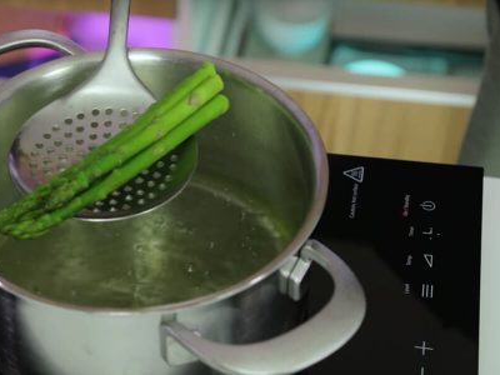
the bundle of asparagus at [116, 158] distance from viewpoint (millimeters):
887
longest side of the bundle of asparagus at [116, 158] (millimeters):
146
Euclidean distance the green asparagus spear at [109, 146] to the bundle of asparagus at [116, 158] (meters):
0.01
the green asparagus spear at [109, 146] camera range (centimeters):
89
